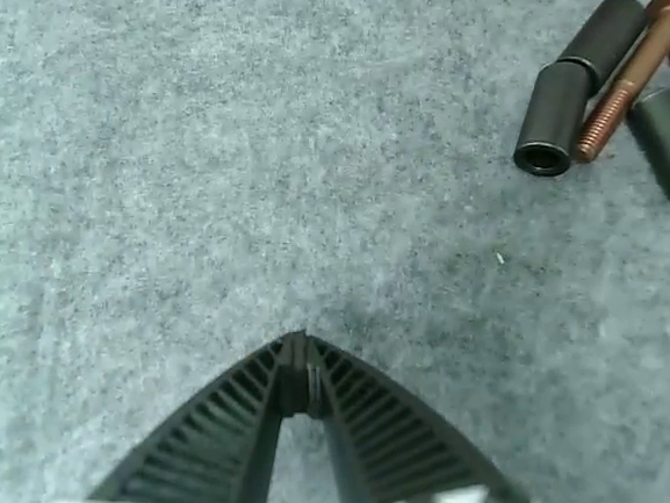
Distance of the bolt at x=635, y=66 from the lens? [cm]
It's roughly 18.0 centimeters from the lens.

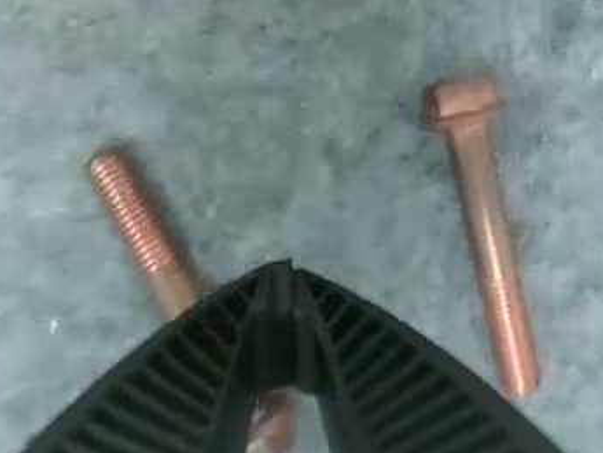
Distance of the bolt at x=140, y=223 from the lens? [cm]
It's roughly 17.3 centimeters from the lens.

